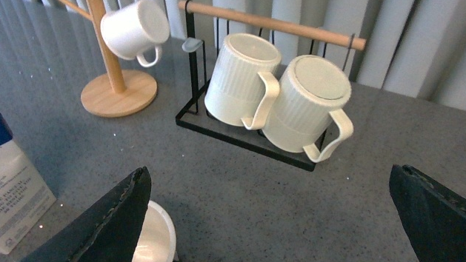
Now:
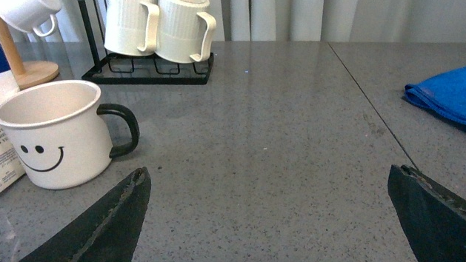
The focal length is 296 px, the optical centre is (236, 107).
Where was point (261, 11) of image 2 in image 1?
[411, 60]
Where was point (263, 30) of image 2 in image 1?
[403, 82]
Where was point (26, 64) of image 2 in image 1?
[126, 76]
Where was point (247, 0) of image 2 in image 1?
[395, 41]
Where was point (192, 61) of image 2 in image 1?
[304, 152]
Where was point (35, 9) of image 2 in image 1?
[141, 41]
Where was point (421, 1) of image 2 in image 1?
out of view
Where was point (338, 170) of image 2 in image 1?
out of view
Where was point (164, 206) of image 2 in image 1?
out of view
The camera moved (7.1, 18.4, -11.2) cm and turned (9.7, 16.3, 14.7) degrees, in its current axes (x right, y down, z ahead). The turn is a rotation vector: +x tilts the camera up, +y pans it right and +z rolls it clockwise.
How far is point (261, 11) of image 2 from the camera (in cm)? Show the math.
Match in image 1: (411, 60)
Lens distortion: small
With the camera's turn undone = (411, 60) rotated by (-9.7, -16.3, -14.7) degrees = (301, 85)
Disparity in y = 85 - 11 = 74 px
Pixels from centre = 85 - 107 = -22 px
Depth = (focal length * move down - pixels from centre * move ahead) / disparity = (296 * 18.4 - (-22) * (-11.2)) / 74 = (5446.4 - 246.4) / 74 = 5200 / 74 = 70.3 cm
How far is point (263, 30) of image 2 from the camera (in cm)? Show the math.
Match in image 1: (403, 82)
Lens distortion: small
With the camera's turn undone = (403, 82) rotated by (-9.7, -16.3, -14.7) degrees = (301, 105)
Disparity in y = 105 - 30 = 75 px
Pixels from centre = 105 - 107 = -2 px
Depth = (focal length * move down - pixels from centre * move ahead) / disparity = (296 * 18.4 - (-2) * (-11.2)) / 75 = (5446.4 - 22.4) / 75 = 5424 / 75 = 72.3 cm
